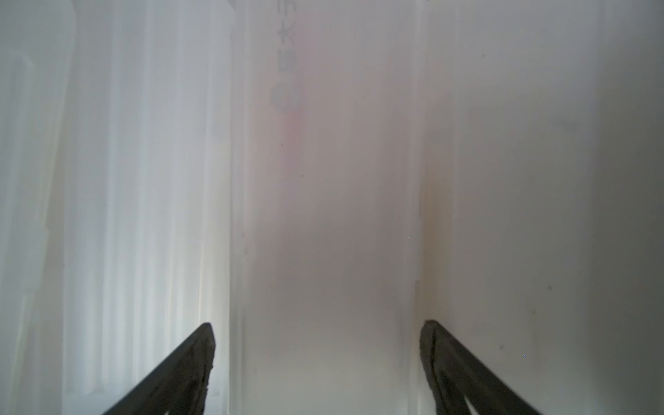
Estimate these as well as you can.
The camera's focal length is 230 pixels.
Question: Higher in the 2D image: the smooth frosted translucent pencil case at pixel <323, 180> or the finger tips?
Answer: The smooth frosted translucent pencil case at pixel <323, 180>.

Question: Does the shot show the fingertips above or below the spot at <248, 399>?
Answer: Above.

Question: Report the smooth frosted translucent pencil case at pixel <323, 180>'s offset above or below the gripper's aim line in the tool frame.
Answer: Up: 5.0 cm.

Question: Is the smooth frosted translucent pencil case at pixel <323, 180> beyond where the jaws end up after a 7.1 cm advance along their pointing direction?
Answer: No.

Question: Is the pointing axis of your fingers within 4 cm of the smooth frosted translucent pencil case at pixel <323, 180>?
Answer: No.

